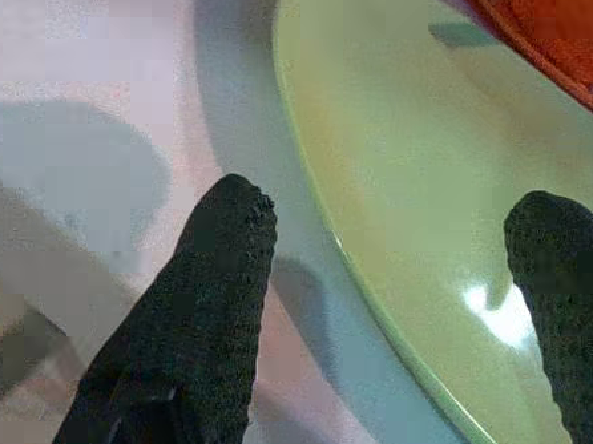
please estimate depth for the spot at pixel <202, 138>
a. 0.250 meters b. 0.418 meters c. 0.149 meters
c. 0.149 meters
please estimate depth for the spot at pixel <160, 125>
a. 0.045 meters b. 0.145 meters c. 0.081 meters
b. 0.145 meters
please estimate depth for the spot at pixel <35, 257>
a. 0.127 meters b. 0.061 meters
a. 0.127 meters
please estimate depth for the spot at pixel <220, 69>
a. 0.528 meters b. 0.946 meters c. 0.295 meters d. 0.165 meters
d. 0.165 meters
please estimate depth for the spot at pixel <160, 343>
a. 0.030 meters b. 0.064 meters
b. 0.064 meters
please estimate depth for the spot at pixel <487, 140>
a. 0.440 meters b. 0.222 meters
b. 0.222 meters
